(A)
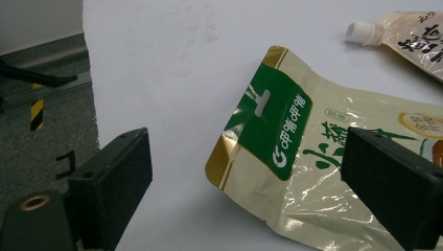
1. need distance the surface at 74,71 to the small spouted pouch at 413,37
1361 millimetres
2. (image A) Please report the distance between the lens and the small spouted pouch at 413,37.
The camera is 200 millimetres from the small spouted pouch at 413,37.
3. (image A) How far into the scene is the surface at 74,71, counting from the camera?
It's about 1169 millimetres away.
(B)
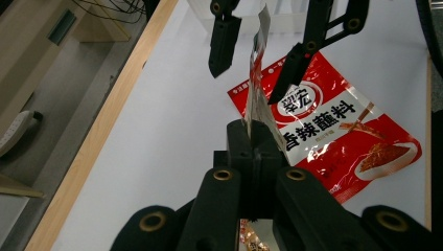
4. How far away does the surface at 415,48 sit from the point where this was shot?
It's 315 millimetres away.
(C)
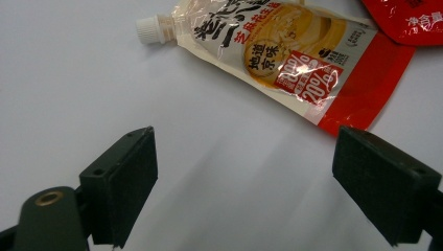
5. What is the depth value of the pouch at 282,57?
It's roughly 132 millimetres from the lens.
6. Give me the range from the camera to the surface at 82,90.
Roughly 169 millimetres from the viewpoint.
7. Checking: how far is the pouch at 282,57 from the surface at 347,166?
Somewhere around 73 millimetres.
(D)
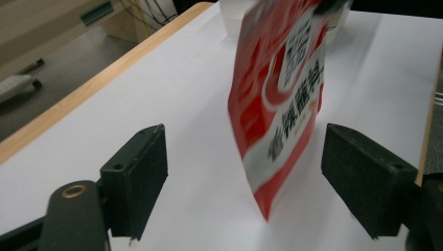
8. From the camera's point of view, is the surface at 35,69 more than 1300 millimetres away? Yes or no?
Yes.
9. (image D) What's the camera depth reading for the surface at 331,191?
Its depth is about 248 millimetres.
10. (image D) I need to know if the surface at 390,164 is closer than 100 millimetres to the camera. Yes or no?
Yes.
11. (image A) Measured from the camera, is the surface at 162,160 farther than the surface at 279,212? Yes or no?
Yes.
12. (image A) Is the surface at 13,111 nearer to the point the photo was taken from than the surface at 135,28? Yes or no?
No.
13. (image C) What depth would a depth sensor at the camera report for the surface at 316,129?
Maybe 128 millimetres.
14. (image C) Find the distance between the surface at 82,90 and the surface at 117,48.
About 44 millimetres.
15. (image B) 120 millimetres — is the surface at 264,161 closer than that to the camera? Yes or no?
Yes.
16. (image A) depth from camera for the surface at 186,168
152 millimetres.
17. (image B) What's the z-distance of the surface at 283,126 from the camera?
Around 330 millimetres.
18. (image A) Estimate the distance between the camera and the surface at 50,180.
Roughly 834 millimetres.
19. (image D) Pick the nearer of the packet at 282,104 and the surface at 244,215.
The packet at 282,104 is the nearer one.
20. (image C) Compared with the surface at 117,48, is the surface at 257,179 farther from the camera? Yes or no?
No.
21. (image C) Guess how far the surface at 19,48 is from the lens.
I'd estimate 204 millimetres.
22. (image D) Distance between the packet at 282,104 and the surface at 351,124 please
I'd say 176 millimetres.
